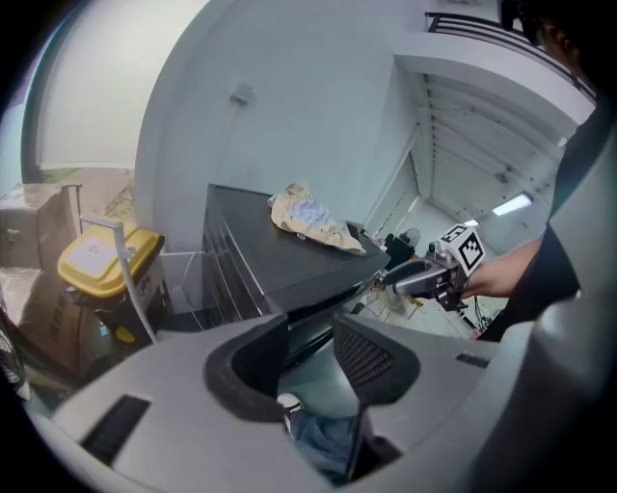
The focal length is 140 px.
The real-world distance between point (215, 132) and point (397, 332) is approximately 84.3 cm.
From the lens, point (348, 163) is about 114.4 cm away.
Measured from the camera, point (325, 243) is 35.5 cm away.
The estimated depth of point (361, 277) from the camera is 31.8 cm.
Of the two, point (215, 132) and point (397, 332), the farther is point (215, 132).
Measured from the camera, point (258, 154) is 68.1 cm away.
The vector from point (361, 277) to point (348, 163) has a length of 116.6 cm.
In camera coordinates, point (411, 193) has a depth of 361.2 cm.
